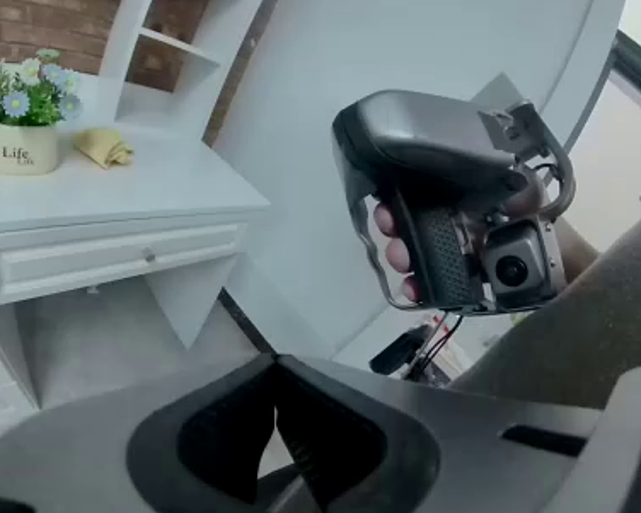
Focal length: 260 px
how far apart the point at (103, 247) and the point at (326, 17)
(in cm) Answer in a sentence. My estimate is 105.6 centimetres.
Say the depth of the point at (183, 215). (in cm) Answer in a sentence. I'd estimate 42.5 centimetres.
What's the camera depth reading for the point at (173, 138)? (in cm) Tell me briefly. Somewhere near 61.0 centimetres.
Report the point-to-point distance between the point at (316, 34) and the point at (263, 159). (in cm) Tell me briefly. Somewhere around 54.2 centimetres.
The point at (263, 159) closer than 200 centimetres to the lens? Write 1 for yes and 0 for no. 1
